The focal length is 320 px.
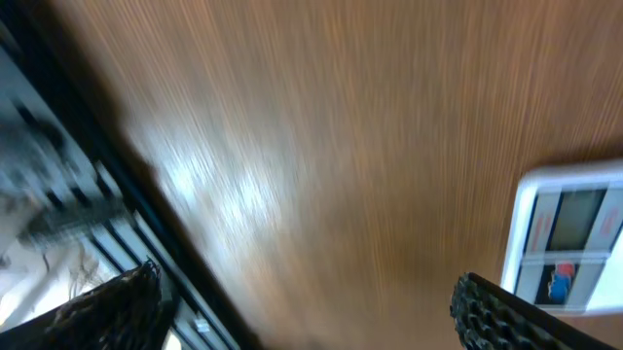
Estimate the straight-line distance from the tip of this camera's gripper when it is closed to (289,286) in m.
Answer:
0.21

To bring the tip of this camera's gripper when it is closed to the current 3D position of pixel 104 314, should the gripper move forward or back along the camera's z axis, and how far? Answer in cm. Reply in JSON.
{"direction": "back", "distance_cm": 2.5}

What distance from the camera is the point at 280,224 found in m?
0.25

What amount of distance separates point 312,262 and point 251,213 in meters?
0.07

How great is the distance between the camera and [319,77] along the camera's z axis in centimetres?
17.9

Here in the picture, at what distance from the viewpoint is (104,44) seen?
0.561 feet

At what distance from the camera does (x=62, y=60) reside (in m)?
0.18

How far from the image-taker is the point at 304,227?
0.25 m

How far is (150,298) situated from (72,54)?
160 mm

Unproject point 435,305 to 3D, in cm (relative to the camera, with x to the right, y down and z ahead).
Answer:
(12.1, 12.8, 30.9)

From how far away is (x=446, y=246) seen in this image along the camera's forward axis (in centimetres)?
25.9

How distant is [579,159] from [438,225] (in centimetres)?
10.0

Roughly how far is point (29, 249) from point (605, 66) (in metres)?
0.40

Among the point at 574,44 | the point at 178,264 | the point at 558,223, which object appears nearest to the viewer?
the point at 574,44

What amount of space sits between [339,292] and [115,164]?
0.21m

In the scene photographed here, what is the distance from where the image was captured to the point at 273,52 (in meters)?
0.17

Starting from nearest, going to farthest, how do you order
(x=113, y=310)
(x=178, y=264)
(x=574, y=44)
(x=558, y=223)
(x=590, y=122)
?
1. (x=113, y=310)
2. (x=574, y=44)
3. (x=590, y=122)
4. (x=558, y=223)
5. (x=178, y=264)

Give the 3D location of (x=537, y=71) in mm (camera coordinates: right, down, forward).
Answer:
(125, -58, 174)

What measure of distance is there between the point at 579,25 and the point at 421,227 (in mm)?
154

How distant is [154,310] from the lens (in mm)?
92

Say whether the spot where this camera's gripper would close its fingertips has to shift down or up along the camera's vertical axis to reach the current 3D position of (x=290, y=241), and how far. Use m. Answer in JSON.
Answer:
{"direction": "down", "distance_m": 0.020}

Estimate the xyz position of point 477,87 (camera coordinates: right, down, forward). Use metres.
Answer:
(0.095, -0.051, 0.180)

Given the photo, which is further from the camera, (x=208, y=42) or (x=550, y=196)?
(x=550, y=196)

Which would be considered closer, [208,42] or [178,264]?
[208,42]

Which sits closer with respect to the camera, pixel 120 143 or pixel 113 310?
pixel 113 310

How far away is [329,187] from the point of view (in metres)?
0.23

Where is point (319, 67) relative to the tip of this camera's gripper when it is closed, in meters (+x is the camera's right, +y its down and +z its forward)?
(0.005, -0.094, 0.081)
